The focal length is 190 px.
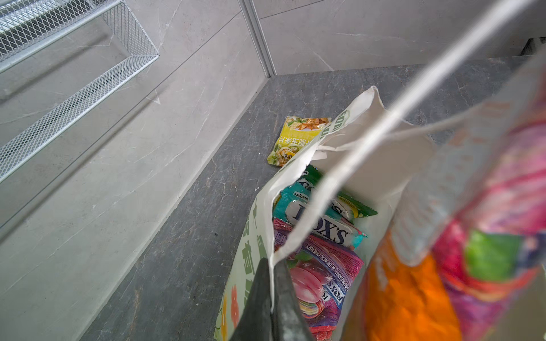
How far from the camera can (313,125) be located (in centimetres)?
46.7

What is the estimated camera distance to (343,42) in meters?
0.63

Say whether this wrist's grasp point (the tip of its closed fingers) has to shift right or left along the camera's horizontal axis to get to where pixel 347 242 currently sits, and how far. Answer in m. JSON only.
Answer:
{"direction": "right", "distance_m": 0.102}

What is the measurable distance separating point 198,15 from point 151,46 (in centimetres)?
26.1

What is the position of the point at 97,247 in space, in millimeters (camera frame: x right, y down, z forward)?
(-384, 176, 420)

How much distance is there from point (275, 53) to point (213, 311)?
78.6cm

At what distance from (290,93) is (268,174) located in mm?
317

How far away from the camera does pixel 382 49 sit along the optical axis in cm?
59.9

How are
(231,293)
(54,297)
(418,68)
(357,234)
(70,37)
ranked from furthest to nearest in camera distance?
(418,68), (54,297), (70,37), (357,234), (231,293)

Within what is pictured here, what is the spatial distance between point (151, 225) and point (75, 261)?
0.474ft

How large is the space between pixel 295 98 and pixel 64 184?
1.955 feet

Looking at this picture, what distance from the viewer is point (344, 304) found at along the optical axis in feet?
0.78

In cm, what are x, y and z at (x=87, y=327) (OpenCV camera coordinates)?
(-38.6, 32.5, 39.9)

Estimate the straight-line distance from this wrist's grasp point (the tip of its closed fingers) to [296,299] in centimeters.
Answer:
2.8

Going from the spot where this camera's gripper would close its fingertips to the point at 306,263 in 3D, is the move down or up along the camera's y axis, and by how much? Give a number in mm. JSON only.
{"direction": "down", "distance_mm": 69}

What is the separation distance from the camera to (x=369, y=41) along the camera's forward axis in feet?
1.97

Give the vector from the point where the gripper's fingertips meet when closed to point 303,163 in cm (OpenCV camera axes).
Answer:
(1.9, -5.0, 1.9)

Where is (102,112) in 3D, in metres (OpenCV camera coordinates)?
(-0.354, -0.095, 0.397)

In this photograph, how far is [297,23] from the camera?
65.1 cm

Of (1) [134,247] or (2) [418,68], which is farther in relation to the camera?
(2) [418,68]

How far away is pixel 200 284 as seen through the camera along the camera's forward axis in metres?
0.37

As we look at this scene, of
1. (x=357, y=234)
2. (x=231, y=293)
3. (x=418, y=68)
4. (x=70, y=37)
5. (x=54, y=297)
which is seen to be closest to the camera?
(x=231, y=293)

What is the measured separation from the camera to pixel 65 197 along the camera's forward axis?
36.9 cm

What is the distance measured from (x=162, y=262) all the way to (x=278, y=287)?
1.545ft

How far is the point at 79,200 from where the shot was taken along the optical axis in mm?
386

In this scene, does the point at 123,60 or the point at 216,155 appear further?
the point at 216,155

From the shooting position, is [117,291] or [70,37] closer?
[70,37]
